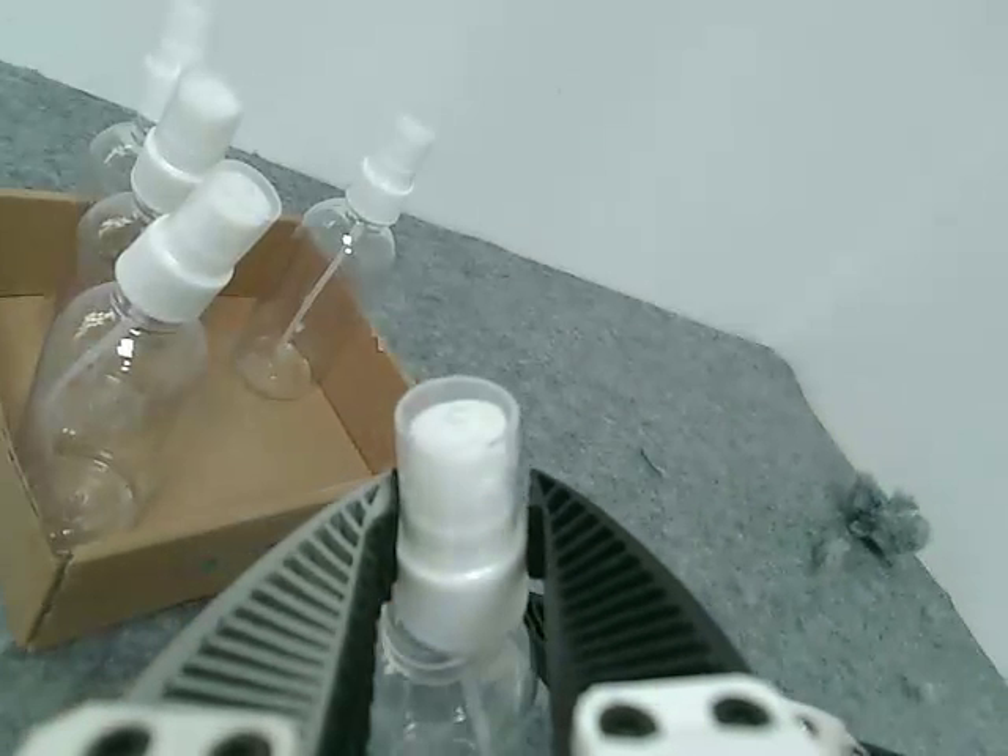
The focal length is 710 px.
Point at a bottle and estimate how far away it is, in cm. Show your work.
Pixel: (344, 255)
Edges: (260, 391), (417, 122)
Size in pixels = sqrt((417 - 260)^2 + (391 - 122)^2) = 311 px
True size ≈ 16.8 cm
Distance from the camera = focal length * true size / size in pixels = 710 * 16.8 / 311 = 38.4 cm
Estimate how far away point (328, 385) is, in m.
0.416
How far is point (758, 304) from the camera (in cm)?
81.5
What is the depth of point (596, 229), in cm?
67.4
